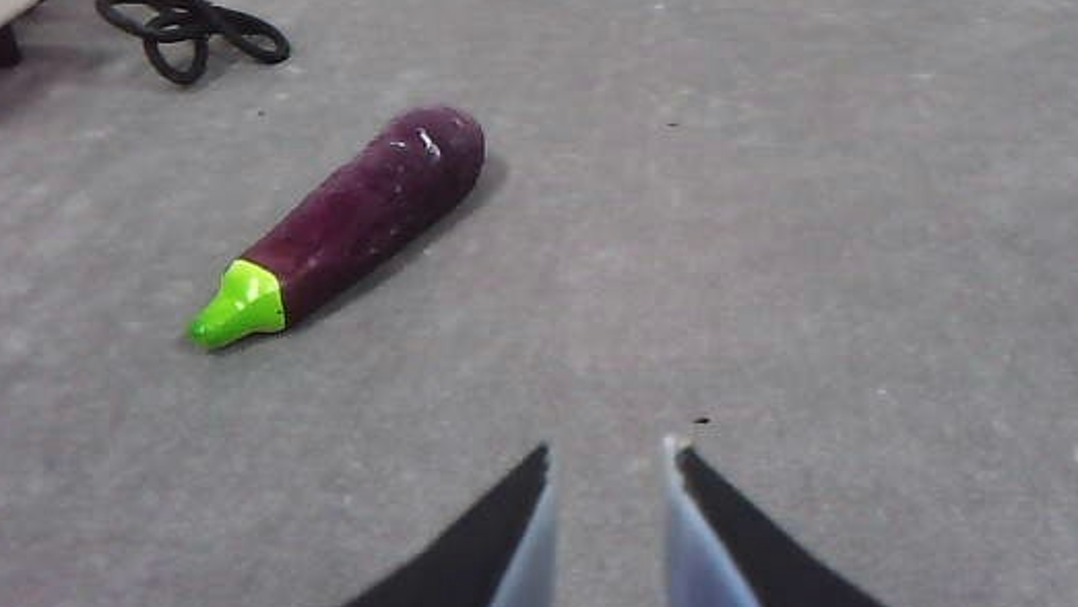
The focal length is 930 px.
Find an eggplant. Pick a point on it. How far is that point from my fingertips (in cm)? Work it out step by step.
Where the fingertips would meet: pixel (620, 465), depth ≈ 13.4 cm
Eggplant: pixel (414, 174), depth ≈ 38.5 cm
Ahead = object depth − fingertip depth = 38.5 − 13.4 = 25.1 cm
Right of the fingertips ≈ -8.6 cm
Down from the fingertips ≈ -7.2 cm
Distance = √(ahead² + right² + down²) = √(25.1² + (-8.6)² + (-7.2)²) = 27.5 cm
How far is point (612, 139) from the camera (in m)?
0.494
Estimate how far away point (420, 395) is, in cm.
31.7
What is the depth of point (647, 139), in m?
0.495
